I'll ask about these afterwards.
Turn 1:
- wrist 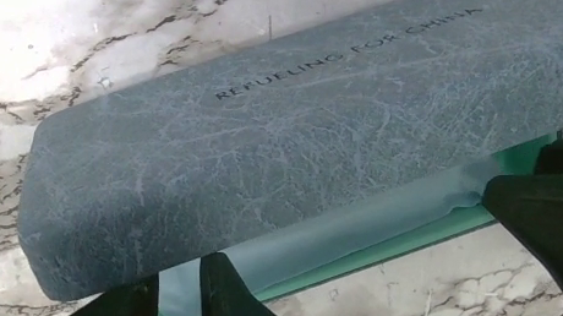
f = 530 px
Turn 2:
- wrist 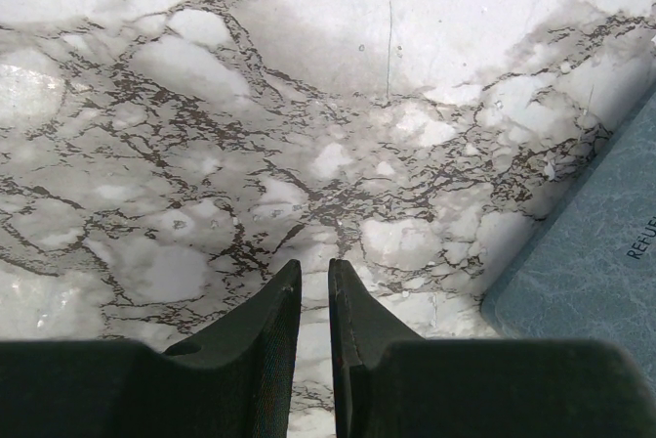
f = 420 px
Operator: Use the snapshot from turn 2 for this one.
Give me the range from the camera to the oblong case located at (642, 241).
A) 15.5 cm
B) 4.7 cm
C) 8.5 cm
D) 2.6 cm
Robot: A)
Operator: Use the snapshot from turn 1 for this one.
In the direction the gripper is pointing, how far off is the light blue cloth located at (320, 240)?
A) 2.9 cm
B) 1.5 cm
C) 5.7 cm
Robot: A)
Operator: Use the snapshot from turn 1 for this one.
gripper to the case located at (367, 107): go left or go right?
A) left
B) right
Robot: B)
